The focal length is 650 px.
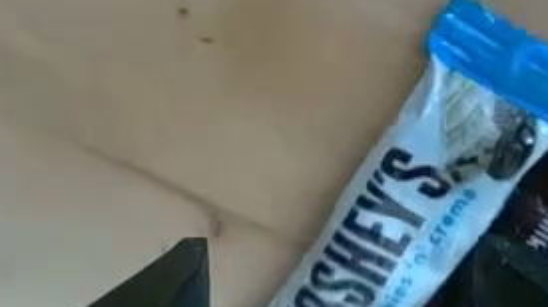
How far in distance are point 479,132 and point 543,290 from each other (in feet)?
0.115

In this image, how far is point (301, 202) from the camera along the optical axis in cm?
13.0

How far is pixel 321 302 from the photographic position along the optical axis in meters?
0.127

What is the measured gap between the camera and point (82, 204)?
0.130 metres

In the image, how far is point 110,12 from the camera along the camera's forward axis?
0.115 meters

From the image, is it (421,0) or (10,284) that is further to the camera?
(10,284)

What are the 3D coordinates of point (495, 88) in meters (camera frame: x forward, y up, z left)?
(0.112, 0.011, -0.039)

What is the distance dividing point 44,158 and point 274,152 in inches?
1.72

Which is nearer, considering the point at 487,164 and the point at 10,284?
the point at 487,164

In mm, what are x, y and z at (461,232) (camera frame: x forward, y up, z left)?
(120, -15, -35)

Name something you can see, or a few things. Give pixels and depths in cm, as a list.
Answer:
- blue-white bar (407, 250): 12.2 cm

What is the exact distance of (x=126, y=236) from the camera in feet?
0.436

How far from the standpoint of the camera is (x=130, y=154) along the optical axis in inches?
4.94

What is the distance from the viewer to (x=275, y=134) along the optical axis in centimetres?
12.4

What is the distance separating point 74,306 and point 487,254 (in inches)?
3.38

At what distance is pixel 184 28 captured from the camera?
0.116 meters

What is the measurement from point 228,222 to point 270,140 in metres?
0.020
